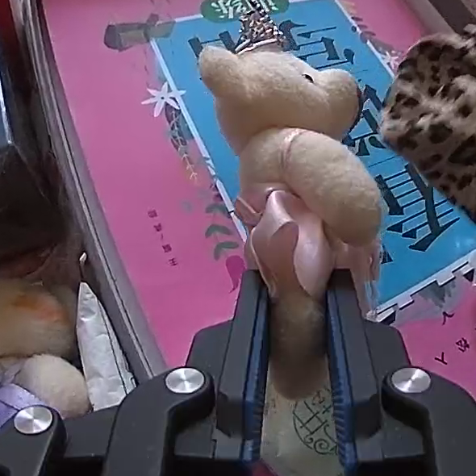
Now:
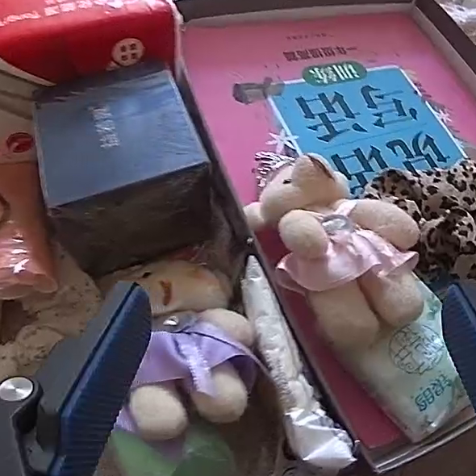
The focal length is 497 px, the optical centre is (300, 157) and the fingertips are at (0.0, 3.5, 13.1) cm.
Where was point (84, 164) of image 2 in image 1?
out of view
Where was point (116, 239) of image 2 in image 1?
out of view
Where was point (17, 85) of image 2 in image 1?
out of view
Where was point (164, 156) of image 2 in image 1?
out of view
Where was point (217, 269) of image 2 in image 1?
[65, 288]
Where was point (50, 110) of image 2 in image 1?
out of view
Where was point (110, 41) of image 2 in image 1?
out of view
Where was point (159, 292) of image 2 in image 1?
out of view
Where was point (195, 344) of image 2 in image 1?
out of view
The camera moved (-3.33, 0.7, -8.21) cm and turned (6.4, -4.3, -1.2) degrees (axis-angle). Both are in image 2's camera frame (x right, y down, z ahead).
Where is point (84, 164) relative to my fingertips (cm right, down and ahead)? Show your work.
Same point in image 1: out of view, so can't triangulate
Estimated depth ≈ 20.2 cm
Right of the camera ≈ -9.4 cm
Down from the camera ≈ 0.3 cm
Offset = (right, down, depth) − fingertips = (-9.4, 0.3, 20.2) − (0.0, 3.5, 13.1) = (-9.4, -3.2, 7.1) cm
If I closed now, would that point be between the fingertips? no
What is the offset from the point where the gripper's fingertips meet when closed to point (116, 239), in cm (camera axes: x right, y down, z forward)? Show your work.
Same point in image 1: out of view, so can't triangulate
Estimated depth ≈ 22.1 cm
Right of the camera ≈ -8.7 cm
Down from the camera ≈ 3.8 cm
Offset = (right, down, depth) − fingertips = (-8.7, 3.8, 22.1) − (0.0, 3.5, 13.1) = (-8.7, 0.3, 9.0) cm
If I closed now, would that point be between the fingertips? no
